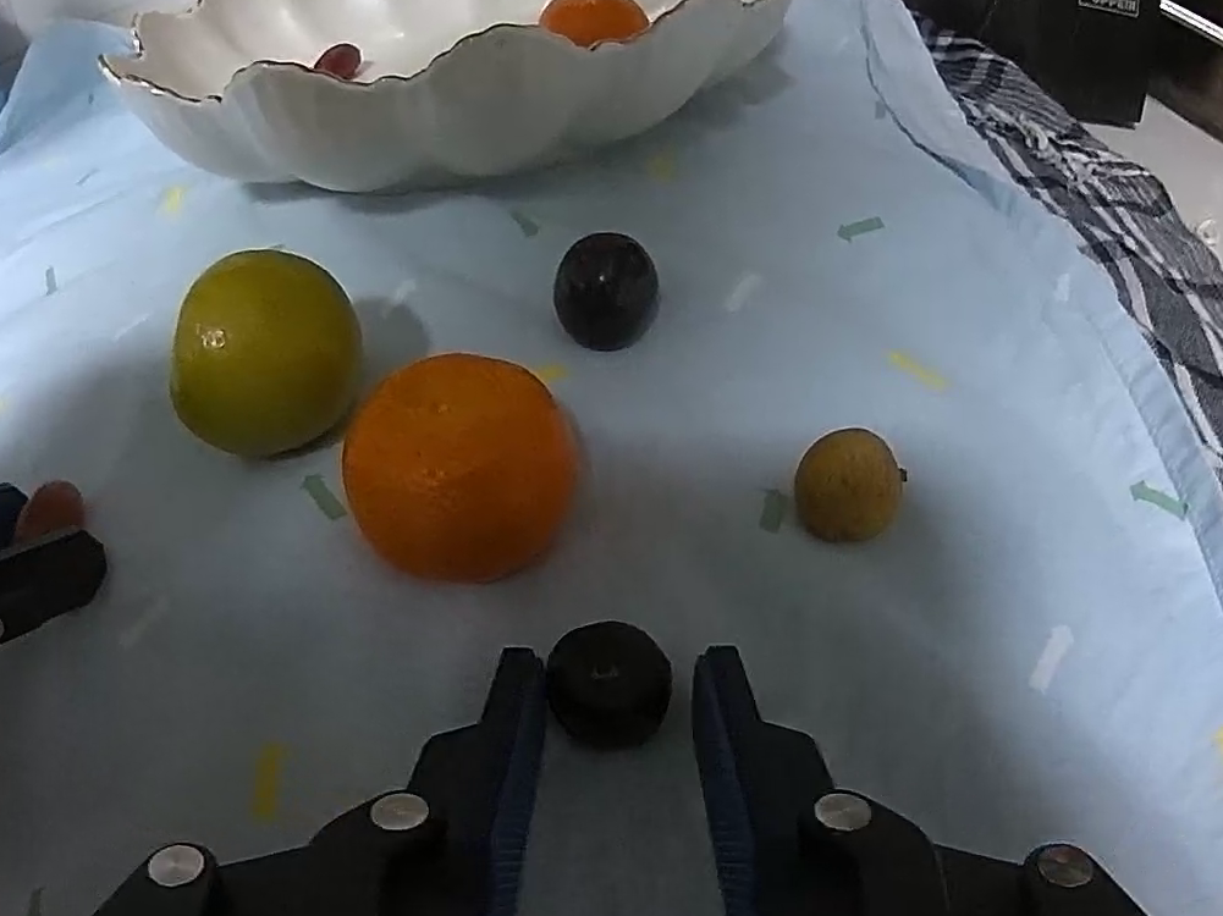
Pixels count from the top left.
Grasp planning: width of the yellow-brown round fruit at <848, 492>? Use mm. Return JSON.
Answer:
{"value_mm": 22}
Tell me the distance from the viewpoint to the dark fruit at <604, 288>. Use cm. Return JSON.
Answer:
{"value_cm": 17.9}
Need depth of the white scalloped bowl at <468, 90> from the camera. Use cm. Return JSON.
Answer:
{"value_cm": 17.9}
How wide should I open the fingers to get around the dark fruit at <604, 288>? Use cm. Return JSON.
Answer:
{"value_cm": 2.5}
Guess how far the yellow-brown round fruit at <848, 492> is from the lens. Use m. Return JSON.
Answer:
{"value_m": 0.142}
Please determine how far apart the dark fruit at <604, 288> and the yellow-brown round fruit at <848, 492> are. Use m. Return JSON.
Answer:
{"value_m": 0.077}
